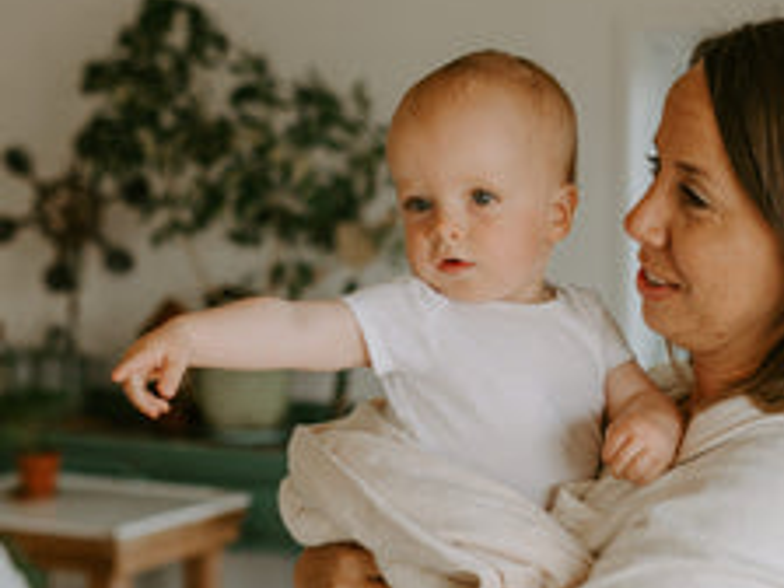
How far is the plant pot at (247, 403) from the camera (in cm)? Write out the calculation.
Endpoints: (197, 401), (289, 401)
Physical span ≈ 30.0 cm
Span in pixels = 289 - 197 = 92 px
Focal length ≈ 1530 px
Distance from the camera = focal length · physical span / span in pixels = 1530 · 30.0 / 92 = 498.9 cm
